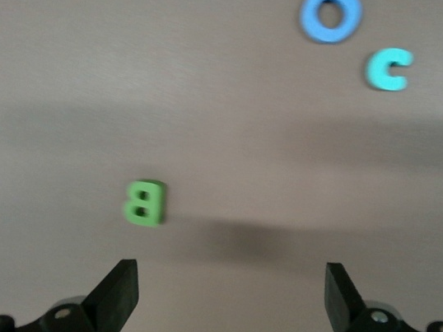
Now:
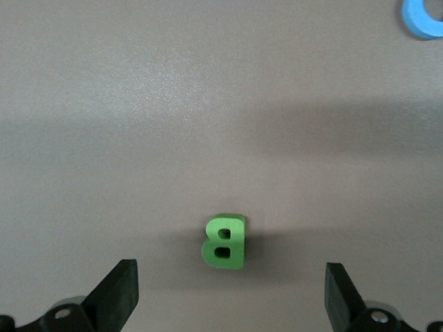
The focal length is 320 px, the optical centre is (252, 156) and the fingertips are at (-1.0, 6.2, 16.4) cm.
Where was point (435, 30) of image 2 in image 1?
[327, 36]
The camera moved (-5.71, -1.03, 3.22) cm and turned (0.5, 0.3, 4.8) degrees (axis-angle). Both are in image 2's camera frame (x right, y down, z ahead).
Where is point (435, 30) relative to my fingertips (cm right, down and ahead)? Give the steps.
In image 1: (327, 36)
Lens distortion: small
Corrected for the turn = (327, 36) rotated by (-0.5, -0.3, -4.8) degrees = (315, 34)
Disparity in x = 315 - 435 = -120 px
Pixels from centre = 315 - 252 = 63 px
Depth = (focal length * move right - pixels from centre * move ahead) / disparity = (320 * (-5.71) - 63 * 3.22) / (-120) = (-1827.2 - 202.86) / (-120) = -2030.06 / (-120) = 16.9 cm
Right of the camera ≈ 9.8 cm
Down from the camera ≈ -6.8 cm
Offset = (right, down, depth) - fingertips = (9.8, -6.8, 16.9) - (-1.0, 6.2, 16.4) = (10.8, -13.0, 0.5) cm
If I closed now, would that point be between the fingertips? no
